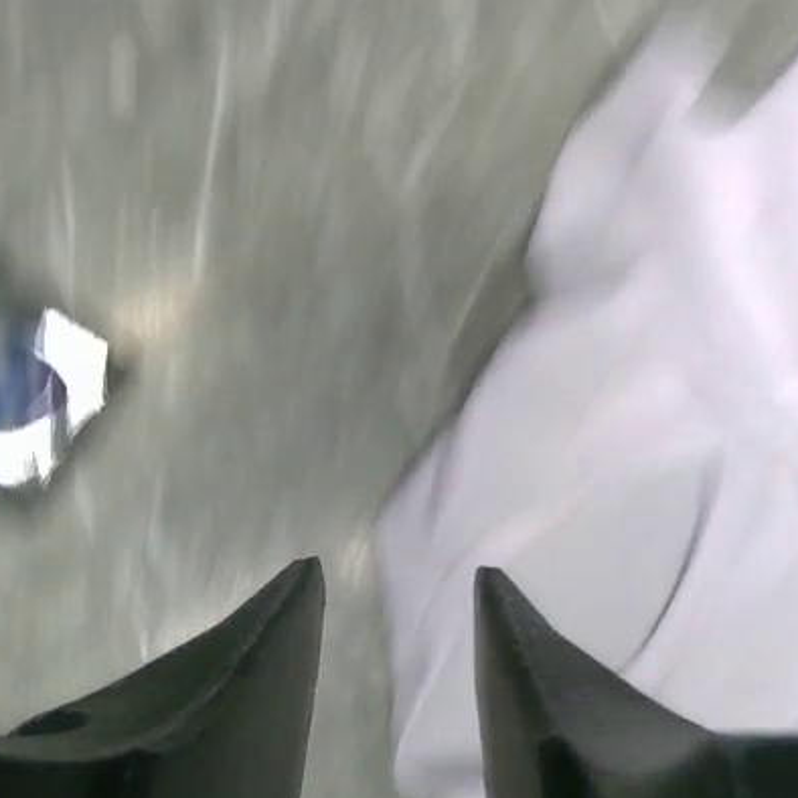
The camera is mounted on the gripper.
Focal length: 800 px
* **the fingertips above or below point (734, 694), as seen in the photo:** above
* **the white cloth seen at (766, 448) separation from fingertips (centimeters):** 25
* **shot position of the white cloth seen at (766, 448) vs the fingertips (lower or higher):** higher
